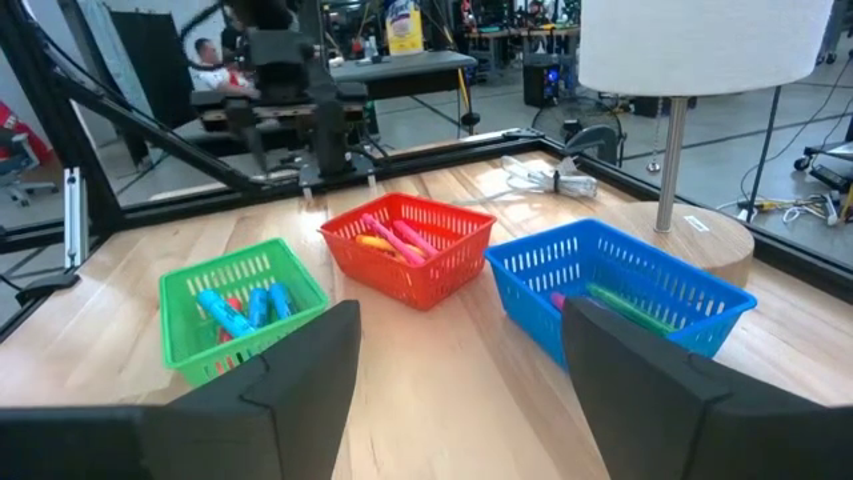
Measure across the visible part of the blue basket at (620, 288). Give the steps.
Physical size ≈ 15.3 cm
Opposite edges: (502, 301), (722, 281)
Size in the image = √((722 − 502)² + (301 − 281)²) = 221 px
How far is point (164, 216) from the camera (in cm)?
69.3
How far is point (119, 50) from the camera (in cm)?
384.4
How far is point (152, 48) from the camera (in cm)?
403.7
